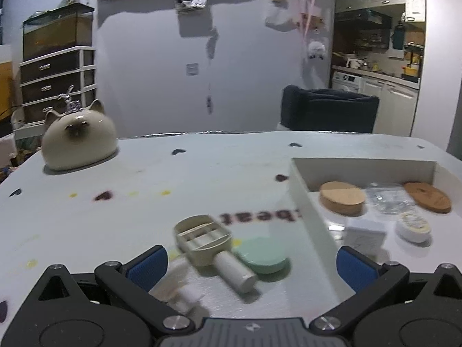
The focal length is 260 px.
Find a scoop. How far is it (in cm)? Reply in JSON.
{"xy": [215, 248], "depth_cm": 23.8}
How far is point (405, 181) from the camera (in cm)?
41.1
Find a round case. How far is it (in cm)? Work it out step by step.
Pixel: (265, 254)
Edge pixels: (241, 262), (286, 249)
Size in the image = sqrt((286 - 241)^2 + (262 - 249)^2) = 47 px
True size: about 4.7 cm
Distance from the camera = focal length * true size / size in the image = 260 * 4.7 / 47 = 26.0 cm
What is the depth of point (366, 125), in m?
0.847
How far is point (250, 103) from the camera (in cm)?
117.5
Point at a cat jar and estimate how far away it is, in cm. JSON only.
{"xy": [79, 138], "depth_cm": 40.3}
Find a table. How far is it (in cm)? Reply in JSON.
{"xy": [115, 185], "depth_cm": 37.7}
